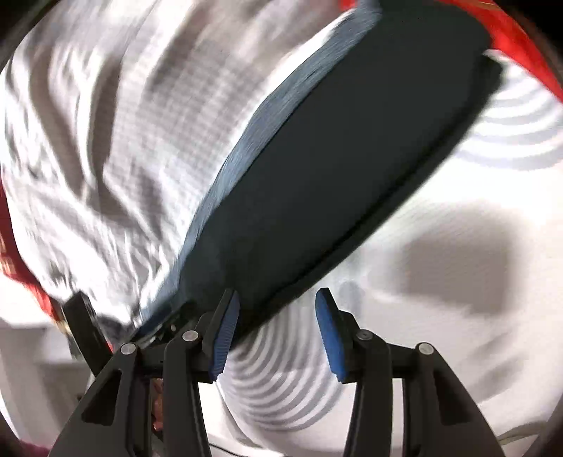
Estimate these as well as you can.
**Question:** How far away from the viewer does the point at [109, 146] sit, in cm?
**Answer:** 21.4

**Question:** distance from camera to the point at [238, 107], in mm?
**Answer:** 229

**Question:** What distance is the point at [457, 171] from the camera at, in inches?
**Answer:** 3.8

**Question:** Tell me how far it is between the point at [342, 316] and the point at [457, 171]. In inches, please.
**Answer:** 4.5

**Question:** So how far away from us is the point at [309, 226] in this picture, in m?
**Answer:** 0.165

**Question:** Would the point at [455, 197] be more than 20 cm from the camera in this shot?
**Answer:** Nope

